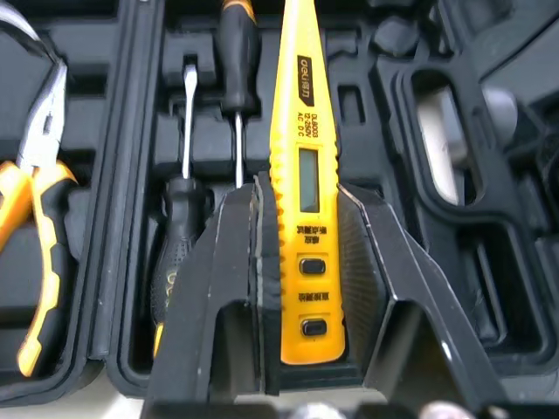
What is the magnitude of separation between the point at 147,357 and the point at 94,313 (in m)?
0.029

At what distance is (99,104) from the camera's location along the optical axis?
0.607 feet

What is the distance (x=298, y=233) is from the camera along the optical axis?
8.4 cm

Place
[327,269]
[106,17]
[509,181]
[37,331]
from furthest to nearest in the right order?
[106,17] → [509,181] → [37,331] → [327,269]

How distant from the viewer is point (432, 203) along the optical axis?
0.166 m

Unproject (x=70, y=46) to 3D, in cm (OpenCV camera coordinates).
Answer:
(-11.8, -9.3, 19.5)

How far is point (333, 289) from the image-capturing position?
0.084 m

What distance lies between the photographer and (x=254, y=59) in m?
0.201

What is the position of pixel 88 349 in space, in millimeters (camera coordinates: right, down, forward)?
(-76, 57, 138)

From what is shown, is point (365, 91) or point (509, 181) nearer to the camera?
point (509, 181)

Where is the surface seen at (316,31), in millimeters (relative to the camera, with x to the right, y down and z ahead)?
(12, -56, 108)

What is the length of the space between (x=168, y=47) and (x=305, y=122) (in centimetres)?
14.8

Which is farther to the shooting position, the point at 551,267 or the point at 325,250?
the point at 551,267

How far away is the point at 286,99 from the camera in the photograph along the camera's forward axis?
0.319ft

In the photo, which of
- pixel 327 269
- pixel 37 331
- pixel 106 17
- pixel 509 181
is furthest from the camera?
pixel 106 17

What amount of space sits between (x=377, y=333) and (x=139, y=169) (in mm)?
145

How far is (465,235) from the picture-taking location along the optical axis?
171mm

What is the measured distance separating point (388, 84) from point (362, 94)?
0.058 ft

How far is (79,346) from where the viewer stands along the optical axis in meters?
0.139

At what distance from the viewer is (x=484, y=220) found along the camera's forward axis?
6.41 inches

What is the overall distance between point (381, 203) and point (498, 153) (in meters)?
0.133

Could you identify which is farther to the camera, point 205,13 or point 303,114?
point 205,13
